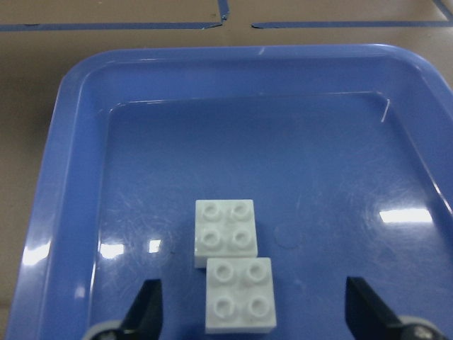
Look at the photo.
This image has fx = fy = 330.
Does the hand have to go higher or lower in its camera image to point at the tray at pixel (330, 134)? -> up
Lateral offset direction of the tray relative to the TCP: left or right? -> right
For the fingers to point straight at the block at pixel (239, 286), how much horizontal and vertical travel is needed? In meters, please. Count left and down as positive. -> [0.007, -0.003]
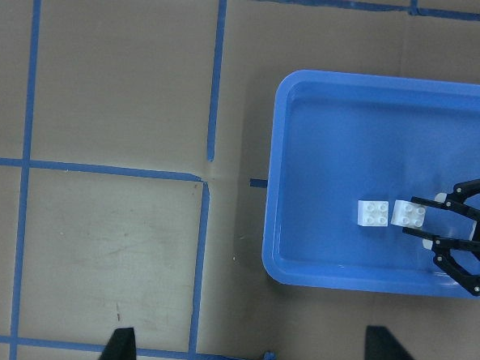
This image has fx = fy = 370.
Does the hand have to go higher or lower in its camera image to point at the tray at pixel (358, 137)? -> up
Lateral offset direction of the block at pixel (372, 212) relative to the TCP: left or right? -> right
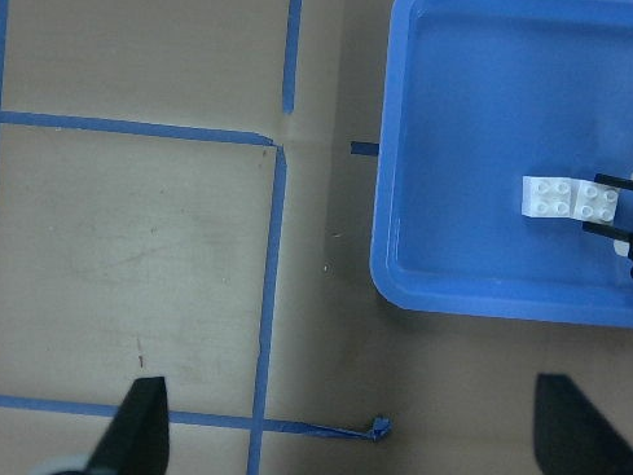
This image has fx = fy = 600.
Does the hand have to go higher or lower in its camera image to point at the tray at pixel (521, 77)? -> up
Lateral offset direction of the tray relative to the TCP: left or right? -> right
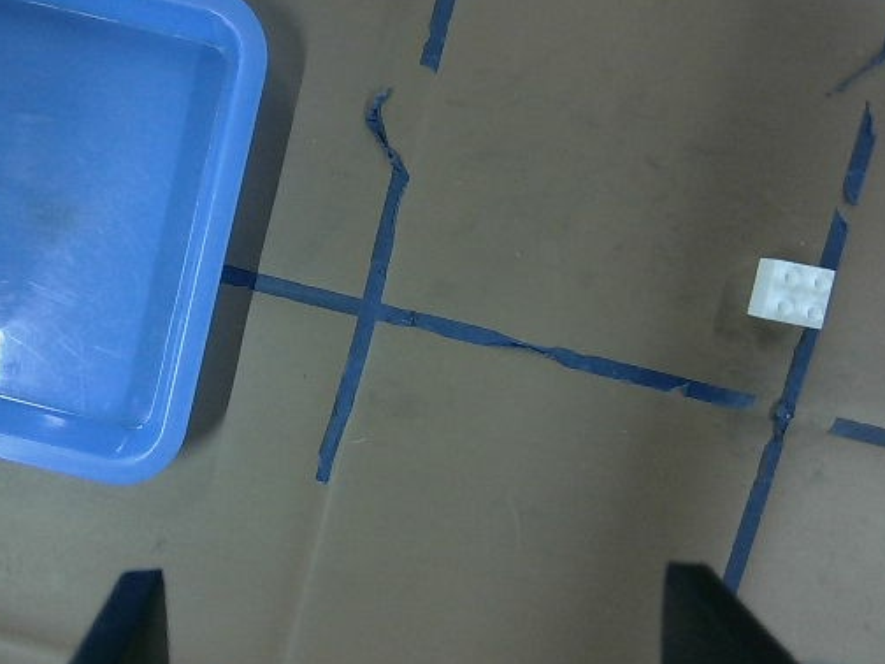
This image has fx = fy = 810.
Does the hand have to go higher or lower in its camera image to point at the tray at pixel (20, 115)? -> up
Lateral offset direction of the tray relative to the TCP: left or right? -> left
